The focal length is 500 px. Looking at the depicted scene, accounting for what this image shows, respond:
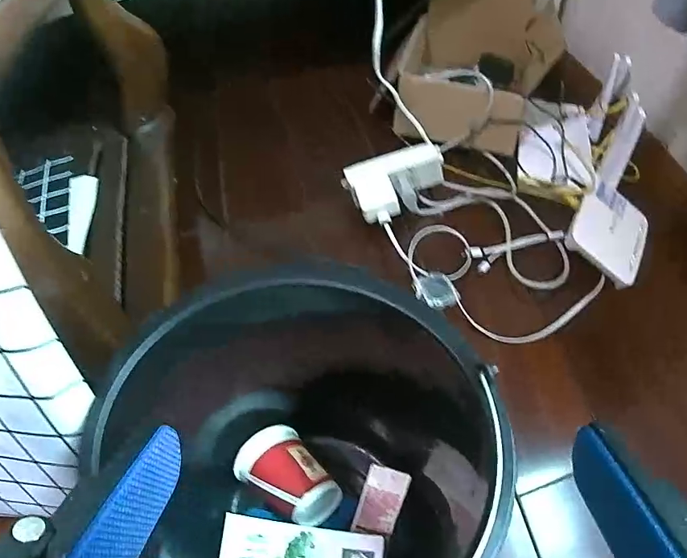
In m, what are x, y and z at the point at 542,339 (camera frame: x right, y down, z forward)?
(0.238, 0.073, 0.557)

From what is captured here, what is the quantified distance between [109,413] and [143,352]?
0.144 feet

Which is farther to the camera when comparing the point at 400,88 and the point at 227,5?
the point at 227,5

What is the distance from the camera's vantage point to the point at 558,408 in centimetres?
50.6

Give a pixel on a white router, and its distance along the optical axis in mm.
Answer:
[607, 226], 605 mm

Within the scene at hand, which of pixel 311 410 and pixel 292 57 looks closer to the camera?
pixel 311 410

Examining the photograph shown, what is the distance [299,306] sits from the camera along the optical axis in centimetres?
32.6

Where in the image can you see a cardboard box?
(475, 53)

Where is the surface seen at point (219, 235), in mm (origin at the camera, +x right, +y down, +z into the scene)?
(-171, -60, 662)

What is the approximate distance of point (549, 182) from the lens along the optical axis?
2.205 feet

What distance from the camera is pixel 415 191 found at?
67.3cm

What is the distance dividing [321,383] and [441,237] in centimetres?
31.8

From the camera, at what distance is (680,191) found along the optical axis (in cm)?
63.8

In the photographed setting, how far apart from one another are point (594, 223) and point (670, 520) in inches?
24.32

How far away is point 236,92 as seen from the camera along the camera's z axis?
862 millimetres

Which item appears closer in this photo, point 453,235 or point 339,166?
point 453,235

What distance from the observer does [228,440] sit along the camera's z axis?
0.412 meters

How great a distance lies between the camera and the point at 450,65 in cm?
85.3

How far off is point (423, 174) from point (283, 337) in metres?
0.390
